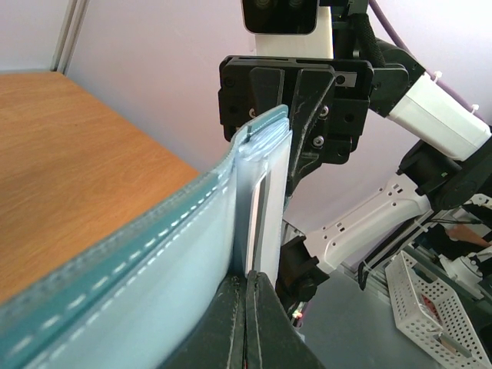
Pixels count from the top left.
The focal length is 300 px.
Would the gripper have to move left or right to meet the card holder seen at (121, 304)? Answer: left
